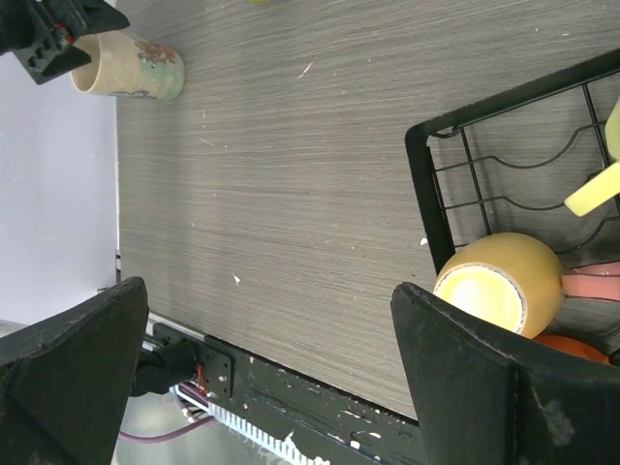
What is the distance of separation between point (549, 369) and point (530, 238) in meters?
0.296

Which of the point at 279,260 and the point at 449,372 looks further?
the point at 279,260

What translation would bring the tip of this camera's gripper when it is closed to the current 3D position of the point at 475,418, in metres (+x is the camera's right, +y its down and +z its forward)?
(0.049, 0.019, -0.059)

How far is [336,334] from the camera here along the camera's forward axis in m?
0.501

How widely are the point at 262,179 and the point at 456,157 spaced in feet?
0.810

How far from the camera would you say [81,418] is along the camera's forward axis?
0.093m

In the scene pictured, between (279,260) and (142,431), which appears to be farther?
(142,431)

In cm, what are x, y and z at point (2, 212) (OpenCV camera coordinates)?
(-53.1, -3.5, 67.8)

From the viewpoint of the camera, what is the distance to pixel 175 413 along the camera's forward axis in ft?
2.341

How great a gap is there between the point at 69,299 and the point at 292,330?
1.702 ft

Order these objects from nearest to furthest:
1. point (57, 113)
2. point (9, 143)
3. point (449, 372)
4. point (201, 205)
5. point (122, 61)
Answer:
1. point (449, 372)
2. point (122, 61)
3. point (201, 205)
4. point (9, 143)
5. point (57, 113)

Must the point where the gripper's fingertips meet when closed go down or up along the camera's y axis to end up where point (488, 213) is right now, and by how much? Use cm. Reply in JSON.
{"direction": "up", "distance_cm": 3.7}

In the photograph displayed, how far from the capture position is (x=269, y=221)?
0.547 meters

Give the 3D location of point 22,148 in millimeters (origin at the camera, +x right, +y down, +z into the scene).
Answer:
(-503, -147, 692)

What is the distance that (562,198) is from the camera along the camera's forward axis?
1.171 feet

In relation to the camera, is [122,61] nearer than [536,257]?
No

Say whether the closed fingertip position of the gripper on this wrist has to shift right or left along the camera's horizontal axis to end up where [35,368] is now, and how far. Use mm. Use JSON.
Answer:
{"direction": "left", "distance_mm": 37}

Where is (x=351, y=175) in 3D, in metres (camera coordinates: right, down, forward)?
(0.044, -0.063, 0.471)

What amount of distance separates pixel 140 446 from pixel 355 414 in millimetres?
535

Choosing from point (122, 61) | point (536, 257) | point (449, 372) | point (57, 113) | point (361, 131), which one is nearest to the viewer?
point (449, 372)

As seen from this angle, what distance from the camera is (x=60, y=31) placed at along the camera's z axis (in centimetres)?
42.3

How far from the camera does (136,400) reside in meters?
0.794

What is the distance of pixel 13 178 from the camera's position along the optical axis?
685mm

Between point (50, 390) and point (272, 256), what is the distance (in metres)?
0.470

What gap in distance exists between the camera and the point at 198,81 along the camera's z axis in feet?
1.987

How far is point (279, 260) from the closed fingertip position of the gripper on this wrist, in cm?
39.6

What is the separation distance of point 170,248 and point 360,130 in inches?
15.36
